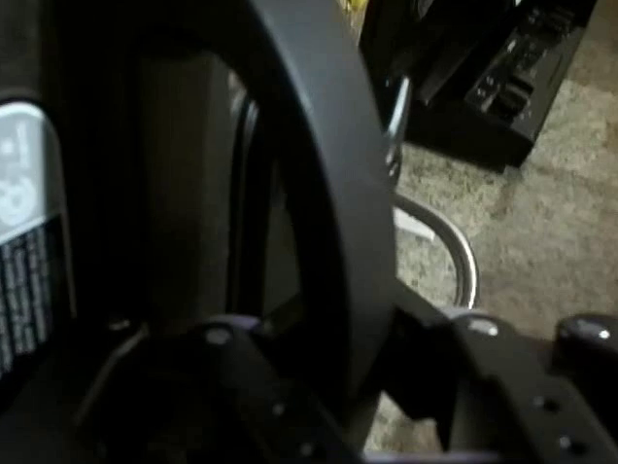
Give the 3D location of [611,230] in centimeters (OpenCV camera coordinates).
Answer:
(48.3, -0.3, 122.1)

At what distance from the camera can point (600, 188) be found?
1339mm

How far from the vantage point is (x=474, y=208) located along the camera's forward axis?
121.5 cm

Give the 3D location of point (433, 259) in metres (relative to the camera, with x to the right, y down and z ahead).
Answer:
(0.179, 0.040, 1.070)

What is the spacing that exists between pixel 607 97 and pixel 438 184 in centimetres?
67.6

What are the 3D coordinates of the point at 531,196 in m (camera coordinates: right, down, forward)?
(0.376, -0.062, 1.281)

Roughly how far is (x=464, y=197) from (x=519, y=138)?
14.9 cm

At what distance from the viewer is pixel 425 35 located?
145.1 centimetres

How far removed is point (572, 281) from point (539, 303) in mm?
86

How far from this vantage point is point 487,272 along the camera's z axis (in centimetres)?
106.5

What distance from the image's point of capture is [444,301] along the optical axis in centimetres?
99.4

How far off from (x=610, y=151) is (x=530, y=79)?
0.697 ft

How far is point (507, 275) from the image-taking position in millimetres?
1069

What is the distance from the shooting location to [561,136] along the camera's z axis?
1500mm

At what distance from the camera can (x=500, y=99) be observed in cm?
133.3

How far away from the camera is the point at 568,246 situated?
116.1 cm
